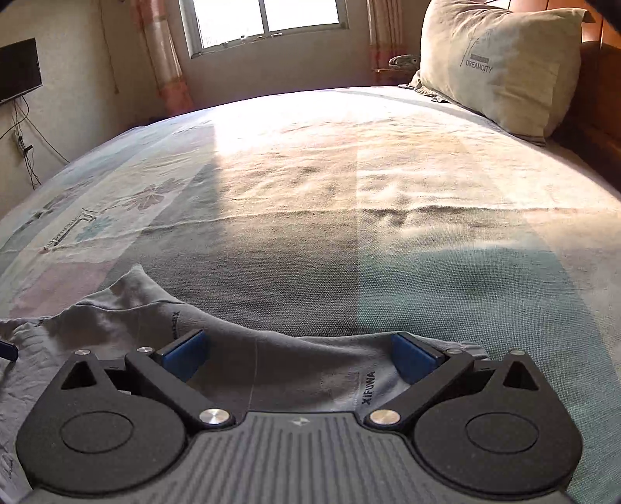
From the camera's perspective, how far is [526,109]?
0.37 m

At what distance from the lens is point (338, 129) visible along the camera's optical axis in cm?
48.6

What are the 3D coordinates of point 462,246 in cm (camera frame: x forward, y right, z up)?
(20.0, 12.5, 1.5)

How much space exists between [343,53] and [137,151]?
1.97 m

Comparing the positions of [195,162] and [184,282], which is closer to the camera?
[184,282]

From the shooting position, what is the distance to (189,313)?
170 mm

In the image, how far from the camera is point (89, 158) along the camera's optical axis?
37.10 inches

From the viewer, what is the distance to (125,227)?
32.4 centimetres

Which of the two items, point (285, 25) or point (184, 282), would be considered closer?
point (184, 282)

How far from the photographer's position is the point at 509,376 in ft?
0.23

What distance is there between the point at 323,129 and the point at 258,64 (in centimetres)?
211.9

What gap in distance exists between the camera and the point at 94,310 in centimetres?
18.2

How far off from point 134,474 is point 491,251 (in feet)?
0.79

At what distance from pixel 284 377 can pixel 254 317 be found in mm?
55

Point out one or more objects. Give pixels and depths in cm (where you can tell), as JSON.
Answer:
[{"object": "wall TV", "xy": [19, 69]}, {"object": "pillow", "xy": [500, 65], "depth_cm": 37.6}, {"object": "window", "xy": [264, 19]}]

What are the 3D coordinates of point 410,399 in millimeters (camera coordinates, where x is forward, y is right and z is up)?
(63, 27, -33)

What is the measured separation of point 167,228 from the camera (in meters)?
0.29

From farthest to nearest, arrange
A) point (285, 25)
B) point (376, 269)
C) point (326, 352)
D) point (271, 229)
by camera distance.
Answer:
point (285, 25), point (271, 229), point (376, 269), point (326, 352)
